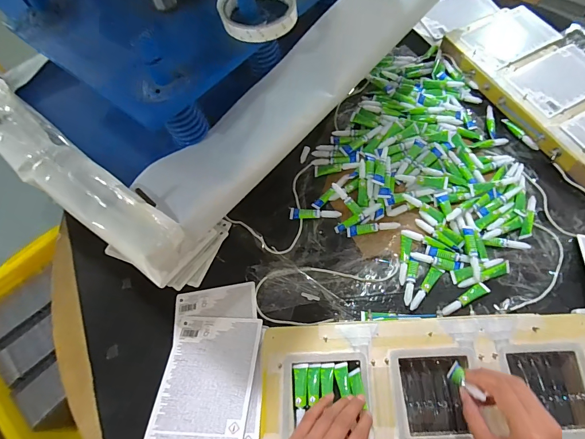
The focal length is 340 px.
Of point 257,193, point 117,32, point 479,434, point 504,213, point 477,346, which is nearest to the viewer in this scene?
point 479,434

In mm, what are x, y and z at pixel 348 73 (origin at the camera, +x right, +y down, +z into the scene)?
(82, -202, 477)

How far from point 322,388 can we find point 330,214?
0.258m

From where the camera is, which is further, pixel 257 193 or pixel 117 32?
pixel 257 193

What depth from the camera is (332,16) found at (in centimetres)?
45.8

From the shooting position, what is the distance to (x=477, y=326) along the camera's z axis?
0.408 metres

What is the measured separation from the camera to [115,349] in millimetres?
498

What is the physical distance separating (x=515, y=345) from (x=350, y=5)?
0.498 meters

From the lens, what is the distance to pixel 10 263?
2.691 feet

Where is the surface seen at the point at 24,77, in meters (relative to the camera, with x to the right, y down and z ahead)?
(-0.368, -0.194, 0.530)

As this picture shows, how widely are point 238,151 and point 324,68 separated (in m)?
0.161

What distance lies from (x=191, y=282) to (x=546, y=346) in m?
0.497

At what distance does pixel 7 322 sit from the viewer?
78.3cm

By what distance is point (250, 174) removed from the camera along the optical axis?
0.434 meters

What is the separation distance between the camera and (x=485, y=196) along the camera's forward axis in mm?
510

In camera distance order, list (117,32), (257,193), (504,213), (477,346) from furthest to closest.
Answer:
(257,193)
(504,213)
(117,32)
(477,346)

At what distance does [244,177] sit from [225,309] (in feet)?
0.634

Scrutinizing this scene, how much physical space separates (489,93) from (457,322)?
0.442 metres

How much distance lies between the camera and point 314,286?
0.500 metres

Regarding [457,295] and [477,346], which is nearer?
[477,346]

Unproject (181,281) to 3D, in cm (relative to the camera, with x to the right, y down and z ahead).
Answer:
(-16.3, 9.5, 52.5)

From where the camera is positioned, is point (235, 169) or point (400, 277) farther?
point (400, 277)

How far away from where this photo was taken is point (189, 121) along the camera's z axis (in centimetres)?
42.5
